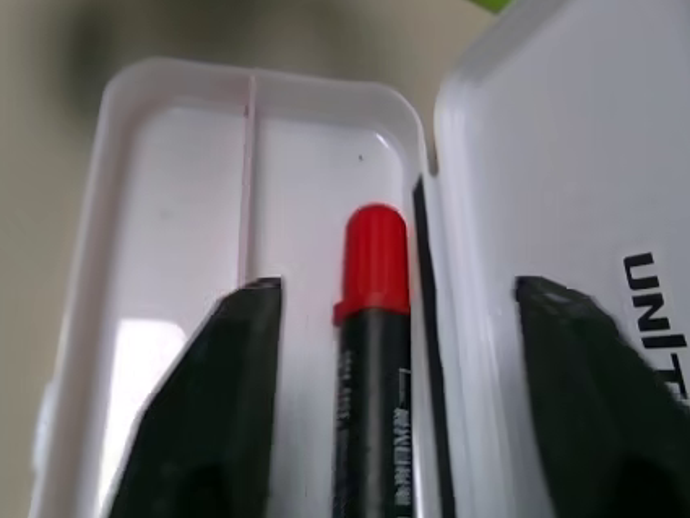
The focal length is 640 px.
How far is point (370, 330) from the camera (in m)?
0.14
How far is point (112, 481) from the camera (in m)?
0.13
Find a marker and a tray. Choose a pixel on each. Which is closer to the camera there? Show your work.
Marker: at (372, 362), depth ≈ 13.7 cm
Tray: at (172, 216), depth ≈ 15.8 cm
Compare the depths: 13.7 < 15.8
Closer to the camera: marker
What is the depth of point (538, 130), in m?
0.14
